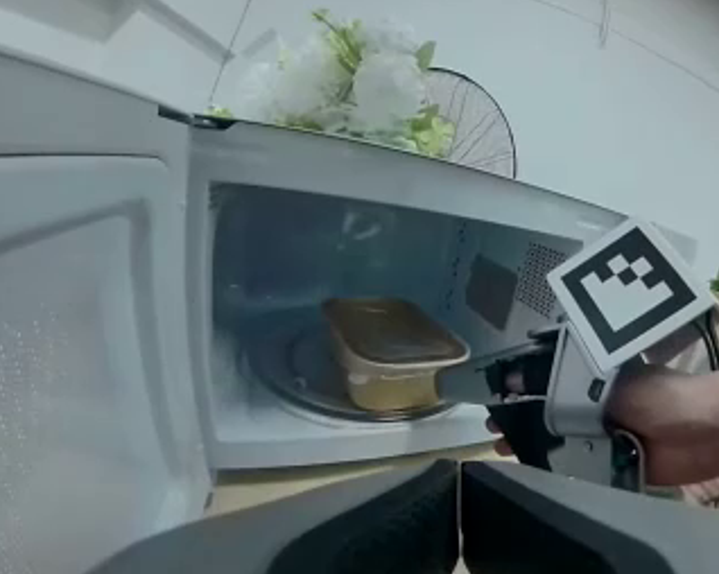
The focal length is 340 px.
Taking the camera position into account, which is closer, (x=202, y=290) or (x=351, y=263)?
(x=202, y=290)

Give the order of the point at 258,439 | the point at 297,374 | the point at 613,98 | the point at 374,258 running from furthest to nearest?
the point at 613,98, the point at 374,258, the point at 297,374, the point at 258,439

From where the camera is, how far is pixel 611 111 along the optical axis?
143.4 centimetres

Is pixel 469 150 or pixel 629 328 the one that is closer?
pixel 629 328

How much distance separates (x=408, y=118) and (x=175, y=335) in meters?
0.186

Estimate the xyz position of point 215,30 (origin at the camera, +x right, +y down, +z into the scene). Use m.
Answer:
(-0.666, -1.070, 1.287)

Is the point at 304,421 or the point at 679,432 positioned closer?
the point at 679,432

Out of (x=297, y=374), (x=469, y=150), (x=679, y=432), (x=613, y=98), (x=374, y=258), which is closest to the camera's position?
(x=679, y=432)

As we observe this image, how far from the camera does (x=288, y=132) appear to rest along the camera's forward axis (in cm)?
18.7

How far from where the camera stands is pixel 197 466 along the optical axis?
21.4cm

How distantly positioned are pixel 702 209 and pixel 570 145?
1.118 m

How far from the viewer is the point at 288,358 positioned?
0.368m

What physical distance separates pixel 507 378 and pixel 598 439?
6.2 centimetres

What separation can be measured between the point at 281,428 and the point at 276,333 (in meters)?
0.165

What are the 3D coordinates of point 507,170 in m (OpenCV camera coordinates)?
(0.612, -0.511, 1.326)

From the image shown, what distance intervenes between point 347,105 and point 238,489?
0.295 meters

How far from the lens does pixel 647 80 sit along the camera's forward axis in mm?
1342

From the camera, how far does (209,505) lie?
23.8 cm

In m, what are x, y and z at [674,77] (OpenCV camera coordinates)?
(1.786, -1.327, 1.300)

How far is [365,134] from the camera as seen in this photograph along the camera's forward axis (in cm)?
21.9

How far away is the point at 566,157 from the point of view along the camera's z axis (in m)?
1.540

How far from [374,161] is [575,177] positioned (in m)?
1.853

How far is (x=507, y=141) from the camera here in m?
1.268
